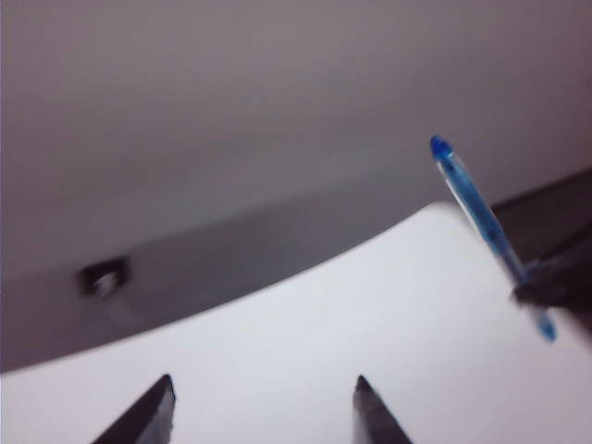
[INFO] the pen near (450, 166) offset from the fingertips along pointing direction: 14 centimetres
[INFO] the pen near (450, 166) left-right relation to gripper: Right
